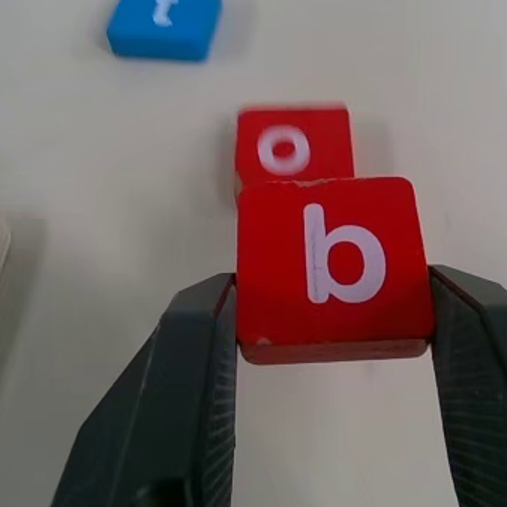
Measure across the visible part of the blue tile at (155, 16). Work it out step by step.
Real span ≈ 3.3 cm
Edge pixels: (114, 14), (216, 21)
Span in pixels = √((216 - 114)² + (21 - 14)²) = 102 px
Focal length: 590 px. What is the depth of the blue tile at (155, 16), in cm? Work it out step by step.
Depth = focal length × real span / span in pixels = 590 × 3.3 / 102 = 19.1 cm
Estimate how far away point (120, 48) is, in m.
0.19
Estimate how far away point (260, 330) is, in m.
0.10
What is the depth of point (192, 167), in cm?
17.2
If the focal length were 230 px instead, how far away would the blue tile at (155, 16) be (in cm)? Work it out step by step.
Depth = focal length × real span / span in pixels = 230 × 3.3 / 102 = 7.4 cm
